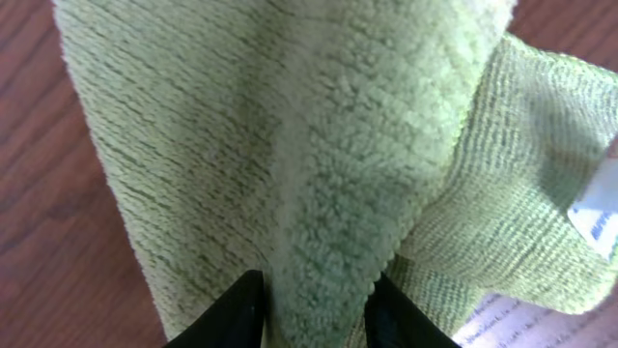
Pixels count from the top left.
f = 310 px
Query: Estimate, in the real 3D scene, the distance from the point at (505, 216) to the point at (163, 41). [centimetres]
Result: I get 11.2 centimetres.
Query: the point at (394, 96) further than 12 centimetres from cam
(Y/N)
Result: N.
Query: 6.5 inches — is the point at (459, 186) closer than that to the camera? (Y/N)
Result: Y.
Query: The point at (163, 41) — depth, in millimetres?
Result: Somewhere near 103 millimetres.
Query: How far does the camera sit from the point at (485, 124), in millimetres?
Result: Its depth is about 73 millimetres.
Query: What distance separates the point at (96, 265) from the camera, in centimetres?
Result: Somewhere near 12.7 centimetres.
